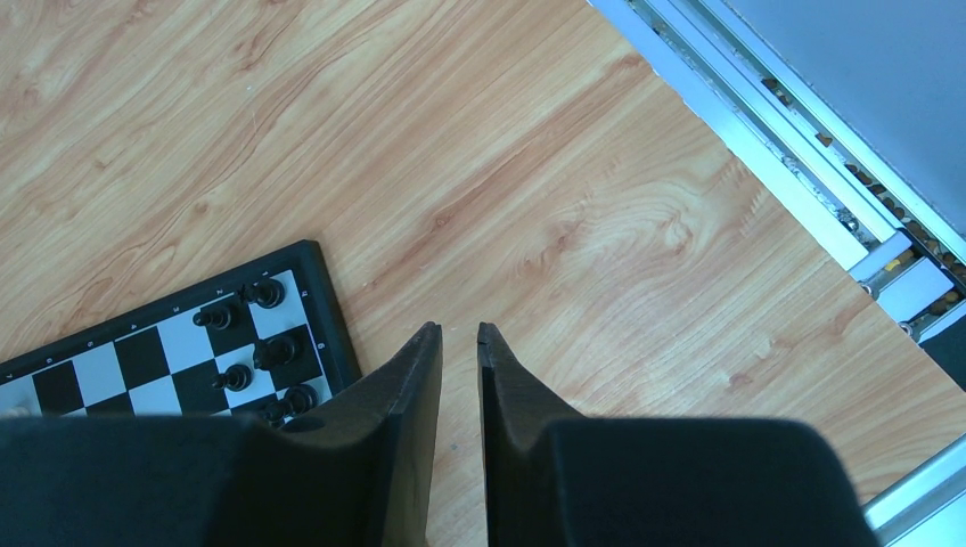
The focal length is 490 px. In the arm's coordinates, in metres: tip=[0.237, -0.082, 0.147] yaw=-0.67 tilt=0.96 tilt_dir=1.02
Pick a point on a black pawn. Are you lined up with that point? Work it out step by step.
Black pawn: at (232, 381)
Spot straight below the gripper: (508, 323)
Offset right in the image ≈ -0.157 m
Offset up in the image ≈ -0.035 m
Image right, in the arm's axes = (cos(yaw), sin(yaw)) = (cos(-0.67), sin(-0.67)) = (0.784, -0.621)
Image up, in the arm's axes = (-sin(yaw), cos(yaw)) = (0.621, 0.784)
Move = offset right · image right + offset up · image up = -0.157 · (0.784, -0.621) + (-0.035) · (0.621, 0.784) = (-0.145, 0.070) m
Goal = tip + move = (0.237, -0.082) + (-0.145, 0.070) = (0.092, -0.012) m
Length of the move = √((-0.145)² + 0.070²) = 0.161 m
Lined up (within 0.02 m)? 0.161 ≥ 0.02, so no
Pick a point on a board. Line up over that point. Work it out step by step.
Board: at (136, 367)
Spot straight below the gripper: (508, 323)
Offset right in the image ≈ -0.228 m
Offset up in the image ≈ -0.030 m
Image right, in the arm's axes = (cos(yaw), sin(yaw)) = (cos(-0.67), sin(-0.67)) = (0.784, -0.621)
Image up, in the arm's axes = (-sin(yaw), cos(yaw)) = (0.621, 0.784)
Move = offset right · image right + offset up · image up = -0.228 · (0.784, -0.621) + (-0.030) · (0.621, 0.784) = (-0.197, 0.118) m
Goal = tip + move = (0.237, -0.082) + (-0.197, 0.118) = (0.040, 0.036) m
Length of the move = √((-0.197)² + 0.118²) = 0.230 m
Lined up before moving (within 0.02 m)? 0.230 ≥ 0.02, so no
